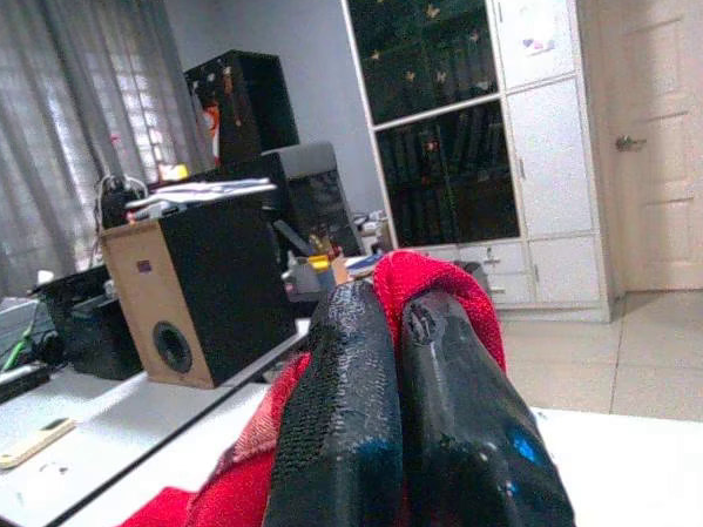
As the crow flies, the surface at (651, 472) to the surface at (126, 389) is 93.2 cm.
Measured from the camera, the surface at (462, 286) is 9.6 cm away.
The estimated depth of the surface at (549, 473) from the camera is 6.0 cm.
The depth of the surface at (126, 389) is 99.2 cm.
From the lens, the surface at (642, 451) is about 51.5 cm away.
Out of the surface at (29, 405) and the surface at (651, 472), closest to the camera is the surface at (651, 472).
